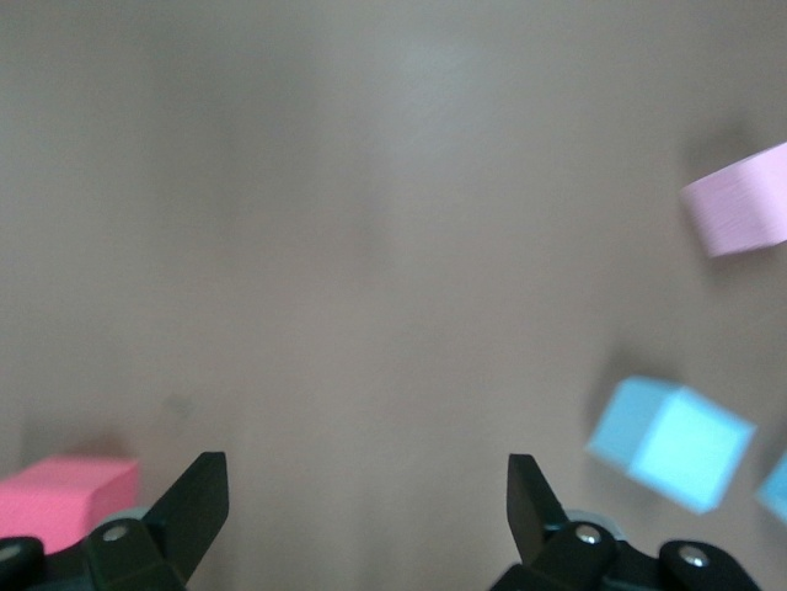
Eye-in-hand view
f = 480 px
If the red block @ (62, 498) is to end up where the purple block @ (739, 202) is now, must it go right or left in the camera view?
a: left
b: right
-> b: right
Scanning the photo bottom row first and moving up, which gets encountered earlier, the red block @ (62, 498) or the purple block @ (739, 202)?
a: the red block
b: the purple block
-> a: the red block
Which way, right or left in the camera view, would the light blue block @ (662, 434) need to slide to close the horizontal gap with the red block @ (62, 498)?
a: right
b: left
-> b: left
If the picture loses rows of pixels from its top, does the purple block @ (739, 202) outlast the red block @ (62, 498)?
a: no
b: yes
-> a: no
